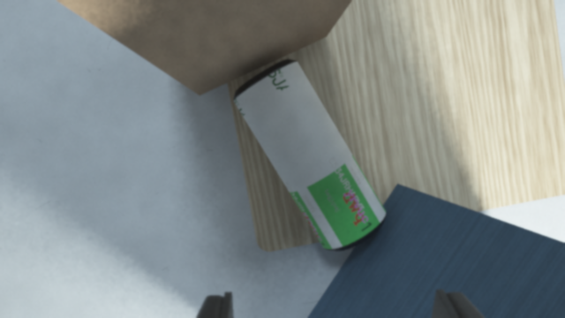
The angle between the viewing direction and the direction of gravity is 5°.
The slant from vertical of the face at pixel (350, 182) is 63°.
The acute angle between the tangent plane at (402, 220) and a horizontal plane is 90°.
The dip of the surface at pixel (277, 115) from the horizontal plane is 15°.
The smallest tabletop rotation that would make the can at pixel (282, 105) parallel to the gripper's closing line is 59°.
